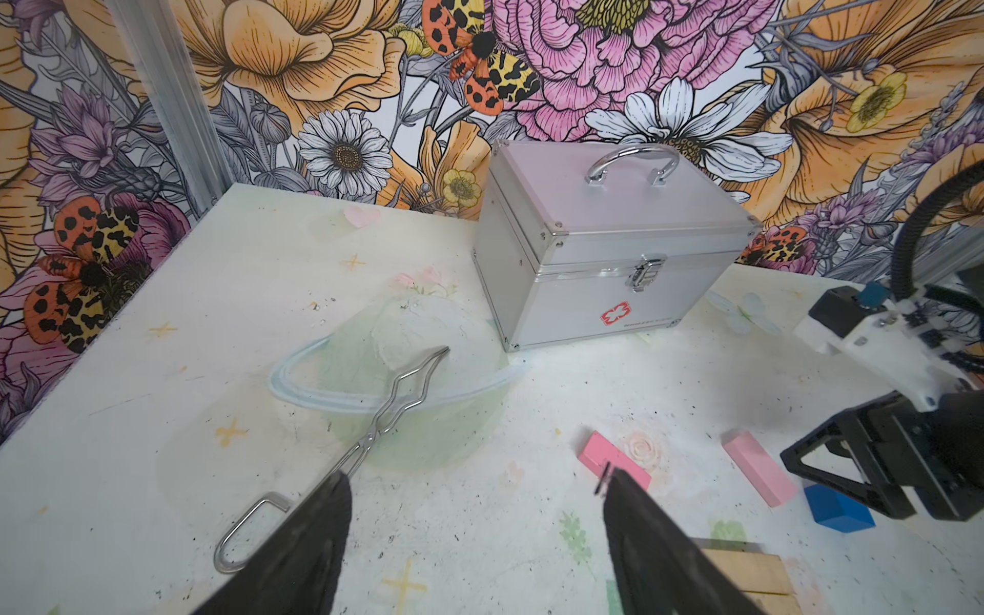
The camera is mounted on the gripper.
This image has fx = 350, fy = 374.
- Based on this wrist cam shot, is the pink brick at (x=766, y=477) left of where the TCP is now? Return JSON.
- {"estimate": false}
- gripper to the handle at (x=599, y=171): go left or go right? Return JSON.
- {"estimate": "right"}
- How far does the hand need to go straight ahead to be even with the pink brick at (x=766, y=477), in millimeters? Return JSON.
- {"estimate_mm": 167}
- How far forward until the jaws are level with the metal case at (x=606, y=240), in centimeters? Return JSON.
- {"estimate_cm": 22.9}
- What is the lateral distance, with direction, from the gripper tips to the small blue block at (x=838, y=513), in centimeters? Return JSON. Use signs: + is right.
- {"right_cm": 33.2}
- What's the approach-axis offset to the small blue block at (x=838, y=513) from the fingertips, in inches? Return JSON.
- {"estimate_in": 5.3}
